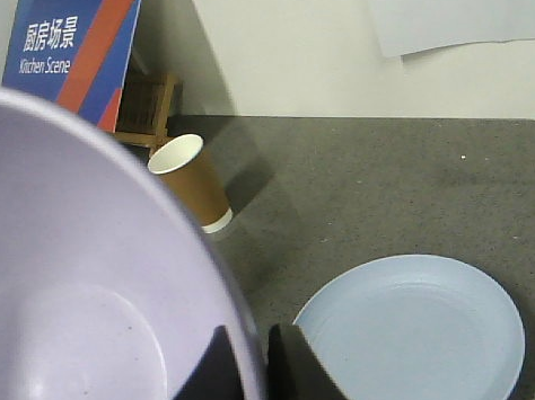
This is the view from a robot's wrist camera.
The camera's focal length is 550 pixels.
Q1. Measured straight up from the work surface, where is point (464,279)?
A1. It's 2.2 cm up.

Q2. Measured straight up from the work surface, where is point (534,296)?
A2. It's 0.0 cm up.

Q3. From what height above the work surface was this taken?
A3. The camera is at 44.3 cm.

